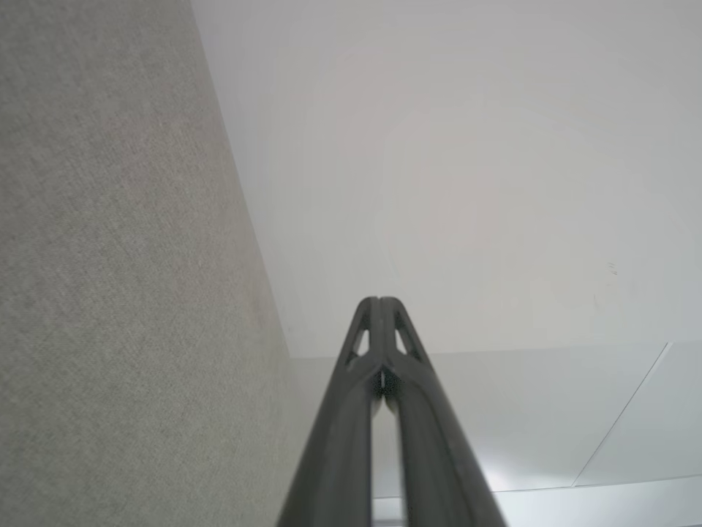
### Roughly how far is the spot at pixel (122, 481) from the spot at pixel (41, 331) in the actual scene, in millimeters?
104 millimeters

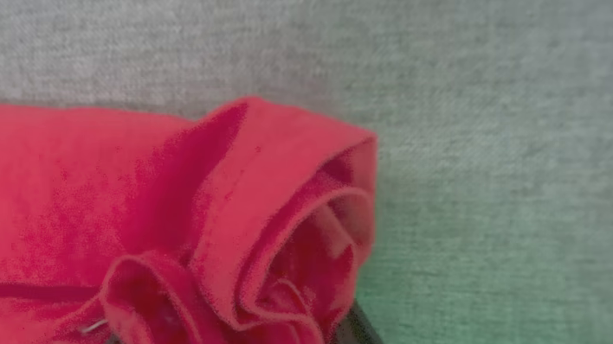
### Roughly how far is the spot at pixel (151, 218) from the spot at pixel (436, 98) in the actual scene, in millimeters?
65 millimeters

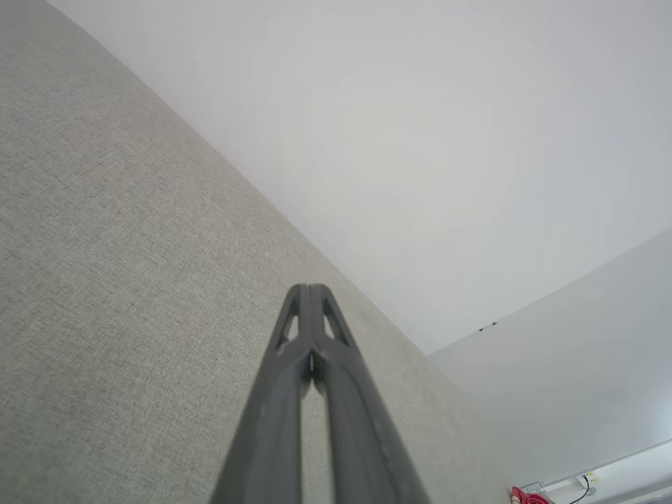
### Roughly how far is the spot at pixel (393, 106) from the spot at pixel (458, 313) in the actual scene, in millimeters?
520 millimeters

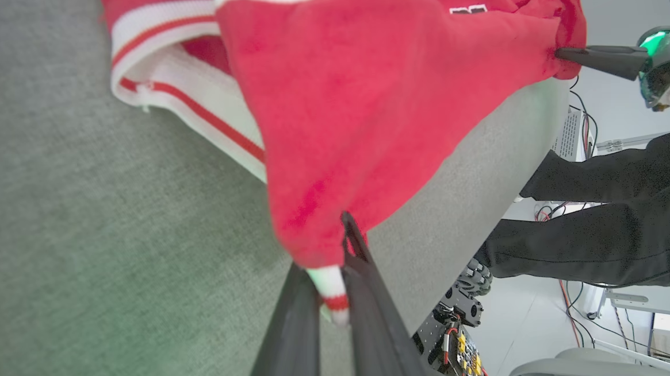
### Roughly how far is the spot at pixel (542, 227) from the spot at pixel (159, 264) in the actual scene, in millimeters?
808 millimeters

